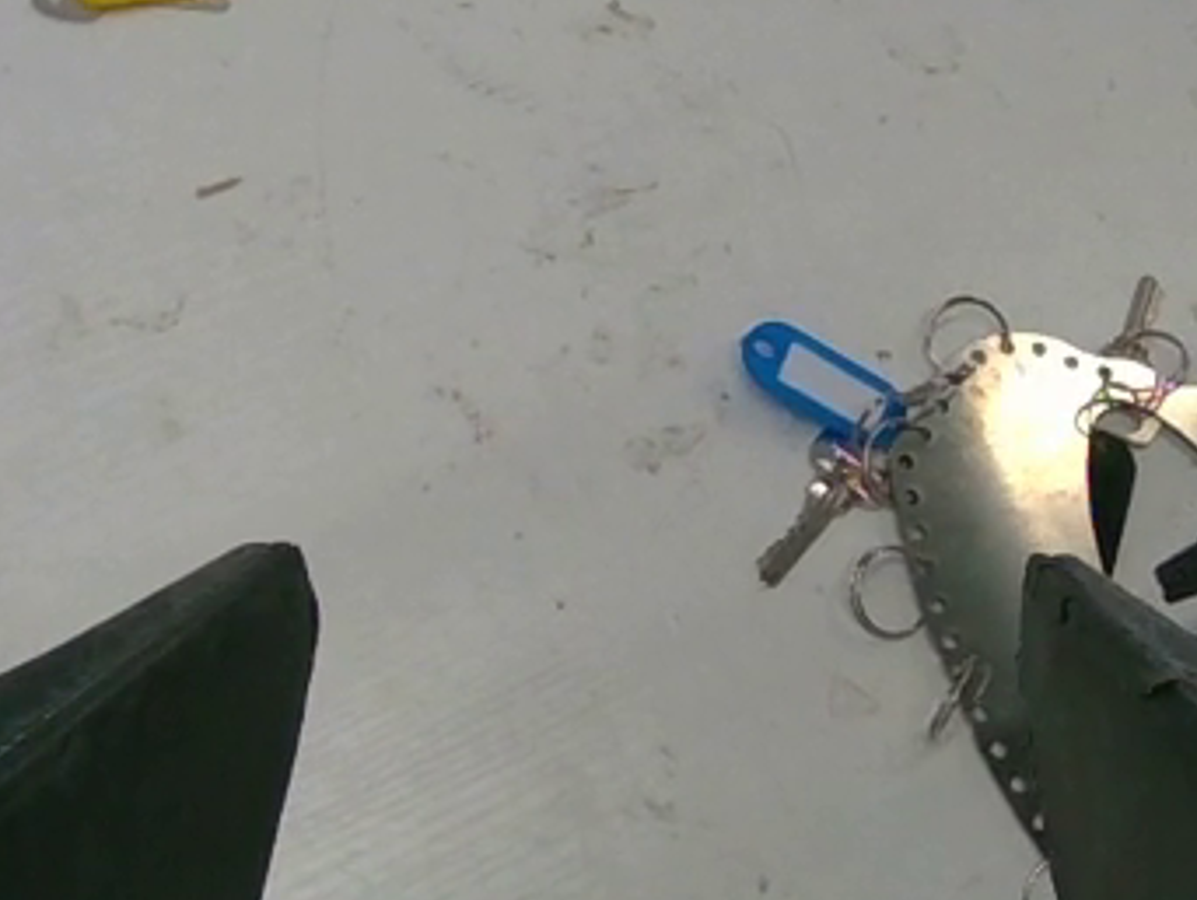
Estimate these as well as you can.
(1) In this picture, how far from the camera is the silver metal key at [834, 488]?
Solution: Approximately 39.2 cm
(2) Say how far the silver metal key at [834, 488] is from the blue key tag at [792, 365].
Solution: Approximately 3.5 cm
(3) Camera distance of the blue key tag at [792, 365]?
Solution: Approximately 40.2 cm
